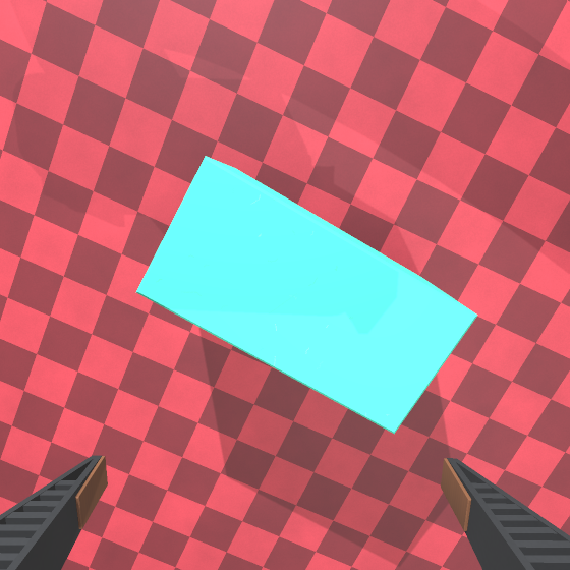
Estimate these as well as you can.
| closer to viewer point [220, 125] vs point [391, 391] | Point [391, 391]. |
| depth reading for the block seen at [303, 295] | 6.8 inches. |
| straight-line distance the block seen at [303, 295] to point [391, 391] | 2.2 inches. |
